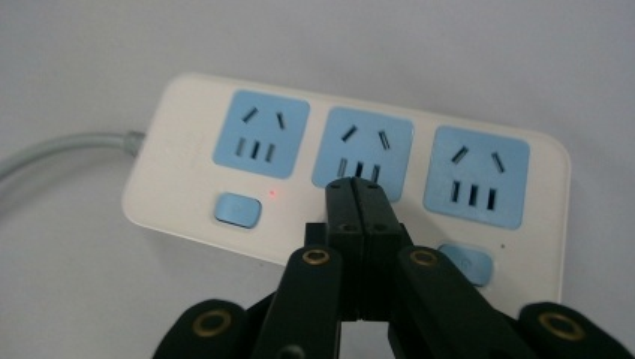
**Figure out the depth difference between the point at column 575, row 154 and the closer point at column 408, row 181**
2.3 centimetres

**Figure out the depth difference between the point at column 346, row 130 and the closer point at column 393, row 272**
5.4 centimetres

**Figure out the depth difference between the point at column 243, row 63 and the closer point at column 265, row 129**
4.4 centimetres

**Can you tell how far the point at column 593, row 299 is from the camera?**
12.8 centimetres

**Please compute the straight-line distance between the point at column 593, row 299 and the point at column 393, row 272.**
11.1 centimetres

